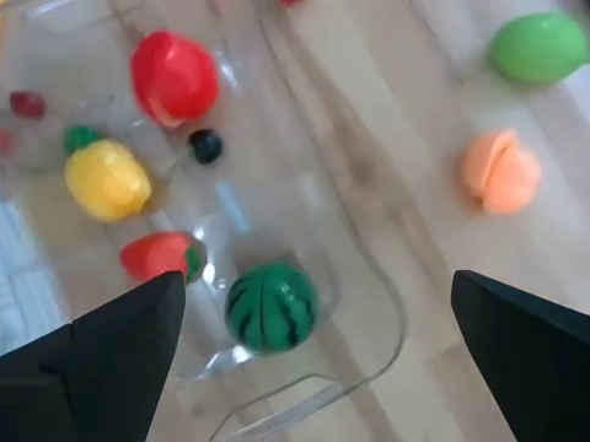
What's the striped green ball's width (inches)?
Roughly 2.3 inches.

open gripper how much for the yellow fruit at pixel [107, 178] (inches)?
Roughly 1.9 inches.

i need the depth for the tiny dark berry
[inches]
Roughly 11.2 inches.

width check, the tiny dark berry vs 2.2 inches: is it wider
No.

what depth is the peach fruit at pixel [502, 171] at
[inches]
Roughly 11.1 inches.

